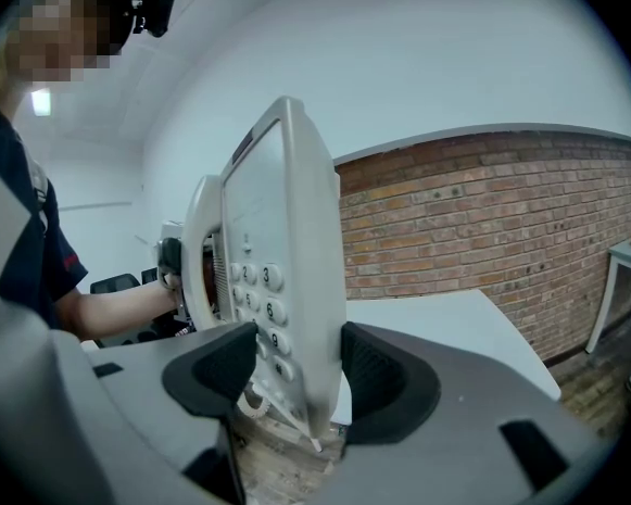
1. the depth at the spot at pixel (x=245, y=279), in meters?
0.103 meters.
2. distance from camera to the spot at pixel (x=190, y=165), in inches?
39.1 inches.
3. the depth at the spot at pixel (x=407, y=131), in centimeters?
48.1 centimeters.
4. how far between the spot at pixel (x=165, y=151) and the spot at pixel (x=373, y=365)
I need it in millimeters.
2252 millimeters.
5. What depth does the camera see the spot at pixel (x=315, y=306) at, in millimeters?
78 millimeters.
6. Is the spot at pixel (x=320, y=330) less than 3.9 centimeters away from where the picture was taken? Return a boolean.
False
